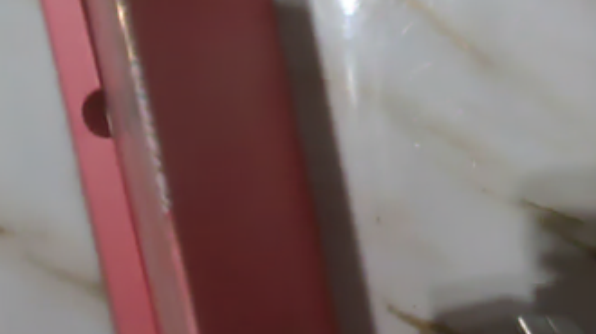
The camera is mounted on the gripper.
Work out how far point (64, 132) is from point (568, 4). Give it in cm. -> 24.3
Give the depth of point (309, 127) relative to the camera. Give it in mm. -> 385
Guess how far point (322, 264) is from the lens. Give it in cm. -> 38.9
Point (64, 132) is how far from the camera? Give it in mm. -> 405
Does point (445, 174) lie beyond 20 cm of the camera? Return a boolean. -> true
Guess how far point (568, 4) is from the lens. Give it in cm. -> 35.8
